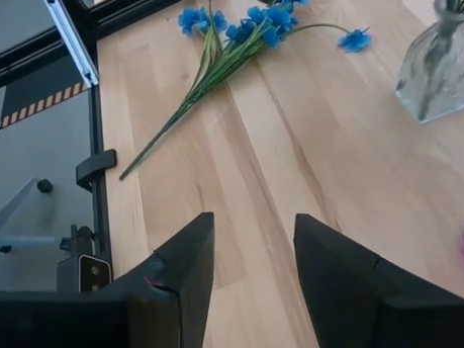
Any blue spray in view? (yes/no)
Yes

